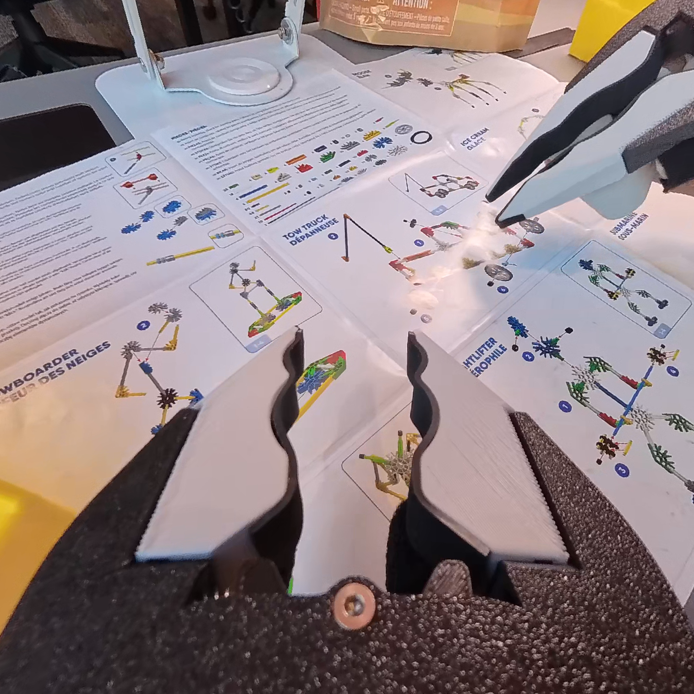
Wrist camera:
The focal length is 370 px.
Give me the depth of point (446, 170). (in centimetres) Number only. 30.6
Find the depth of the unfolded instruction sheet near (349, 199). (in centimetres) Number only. 28.0
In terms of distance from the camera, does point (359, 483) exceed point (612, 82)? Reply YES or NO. NO
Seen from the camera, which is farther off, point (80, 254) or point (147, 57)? point (147, 57)
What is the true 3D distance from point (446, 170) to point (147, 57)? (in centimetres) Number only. 25.6
